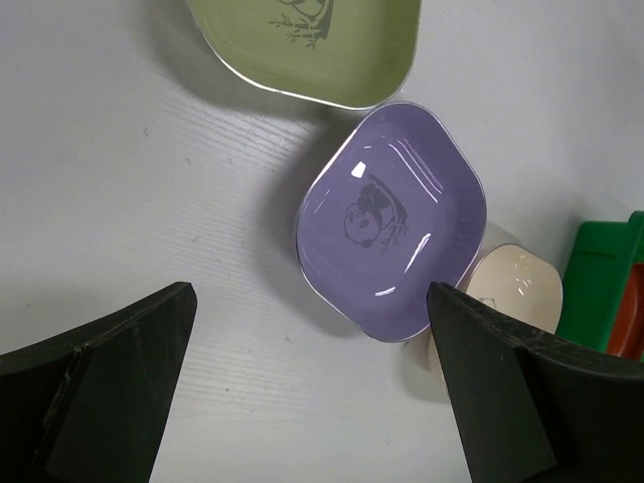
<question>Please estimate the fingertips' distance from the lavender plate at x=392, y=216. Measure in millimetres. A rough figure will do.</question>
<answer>~166 mm</answer>
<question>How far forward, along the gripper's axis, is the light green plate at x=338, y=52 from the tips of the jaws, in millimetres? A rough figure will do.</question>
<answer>~179 mm</answer>
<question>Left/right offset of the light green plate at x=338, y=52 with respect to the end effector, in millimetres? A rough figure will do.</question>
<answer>right by 15 mm</answer>
